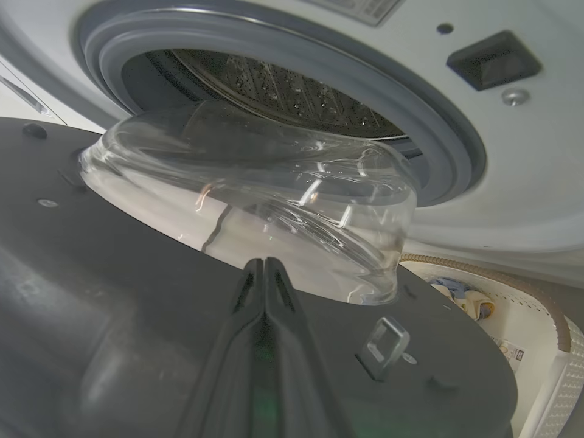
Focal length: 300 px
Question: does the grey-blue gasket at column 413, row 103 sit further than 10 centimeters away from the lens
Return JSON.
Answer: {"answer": true}

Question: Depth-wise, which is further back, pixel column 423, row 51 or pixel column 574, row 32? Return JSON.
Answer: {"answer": "pixel column 423, row 51"}

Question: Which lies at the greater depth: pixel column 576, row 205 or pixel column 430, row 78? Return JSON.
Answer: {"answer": "pixel column 576, row 205"}

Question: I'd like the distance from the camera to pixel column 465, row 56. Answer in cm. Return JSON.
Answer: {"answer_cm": 10.2}

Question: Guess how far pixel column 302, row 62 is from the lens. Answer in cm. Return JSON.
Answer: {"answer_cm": 12.9}

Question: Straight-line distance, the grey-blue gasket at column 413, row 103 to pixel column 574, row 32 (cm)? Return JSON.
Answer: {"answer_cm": 6.4}

